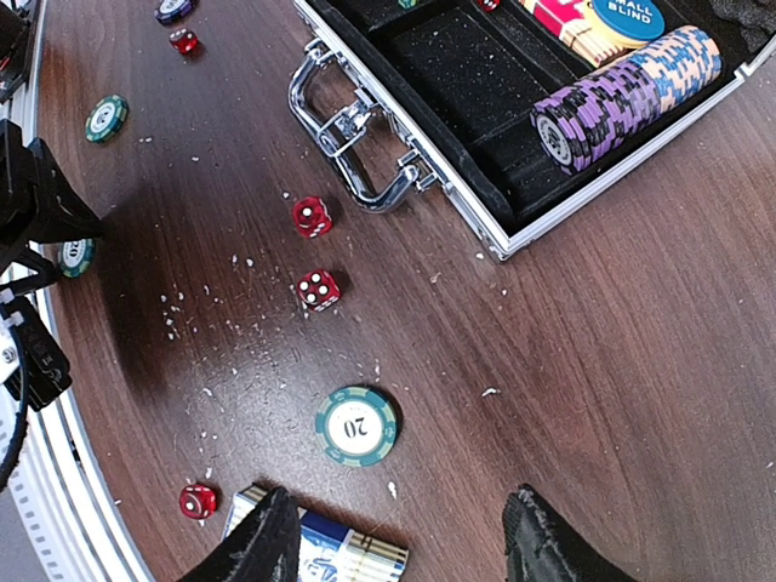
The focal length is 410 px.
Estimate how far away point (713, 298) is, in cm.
18.3
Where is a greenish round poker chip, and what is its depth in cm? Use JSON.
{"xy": [357, 427], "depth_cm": 18.8}
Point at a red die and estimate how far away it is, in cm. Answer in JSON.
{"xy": [319, 291], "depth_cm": 19.2}
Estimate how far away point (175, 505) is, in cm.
19.8
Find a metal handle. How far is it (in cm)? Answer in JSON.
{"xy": [352, 120], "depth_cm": 19.8}
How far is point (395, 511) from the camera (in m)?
0.187
